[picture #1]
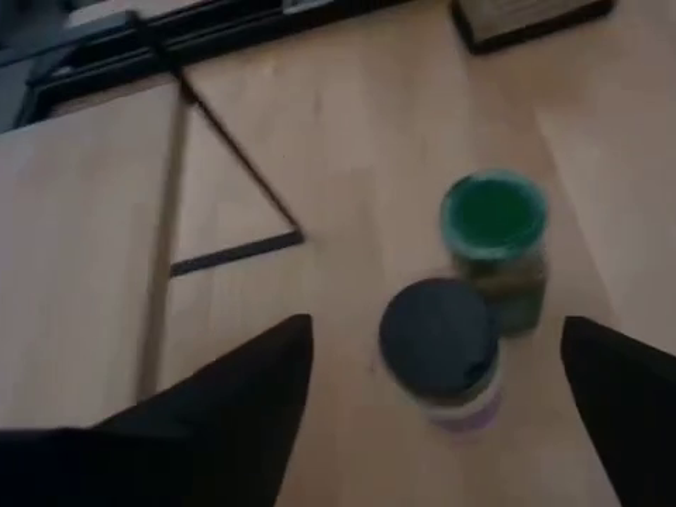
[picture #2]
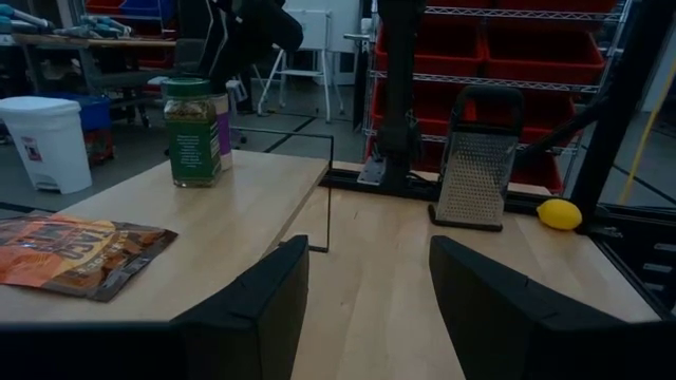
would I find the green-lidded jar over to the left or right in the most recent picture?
left
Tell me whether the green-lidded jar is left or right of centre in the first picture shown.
right
